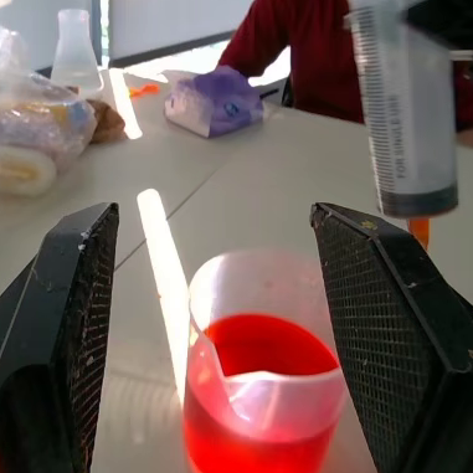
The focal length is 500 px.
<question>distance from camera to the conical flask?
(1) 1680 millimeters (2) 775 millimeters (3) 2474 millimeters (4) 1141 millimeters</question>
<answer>2</answer>
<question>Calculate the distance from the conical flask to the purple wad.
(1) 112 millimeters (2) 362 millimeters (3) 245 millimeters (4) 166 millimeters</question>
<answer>3</answer>
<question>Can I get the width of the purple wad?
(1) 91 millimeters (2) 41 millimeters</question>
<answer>1</answer>
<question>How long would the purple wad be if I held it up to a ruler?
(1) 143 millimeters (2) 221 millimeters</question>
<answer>1</answer>
